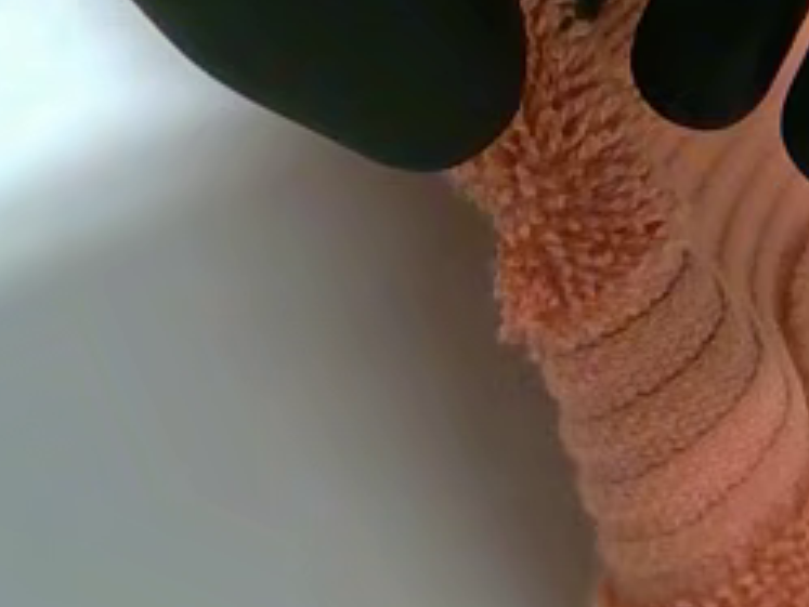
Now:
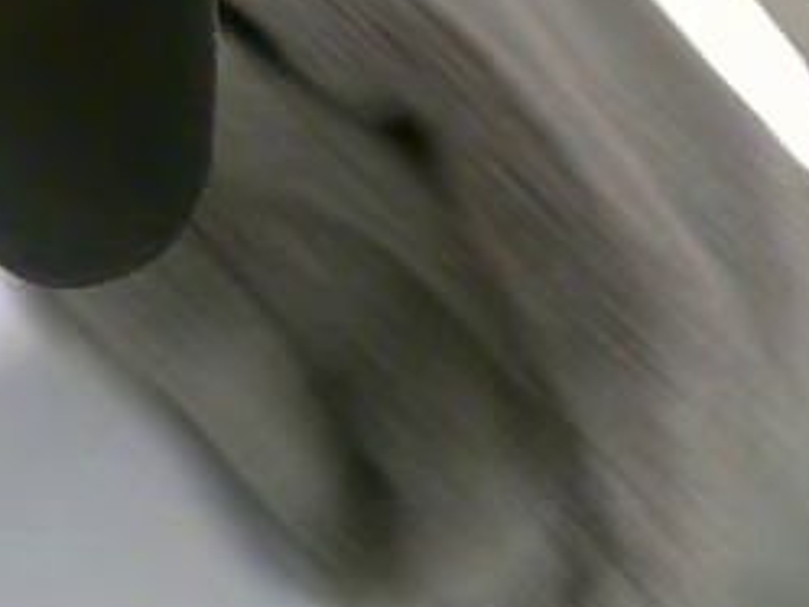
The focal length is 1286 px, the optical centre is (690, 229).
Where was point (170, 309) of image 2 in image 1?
out of view
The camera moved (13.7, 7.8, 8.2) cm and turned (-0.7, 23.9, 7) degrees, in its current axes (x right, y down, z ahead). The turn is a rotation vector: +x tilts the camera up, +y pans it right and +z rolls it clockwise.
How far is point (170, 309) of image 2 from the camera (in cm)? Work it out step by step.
In image 1: out of view, so can't triangulate
Depth by eye ≈ 23.2 cm
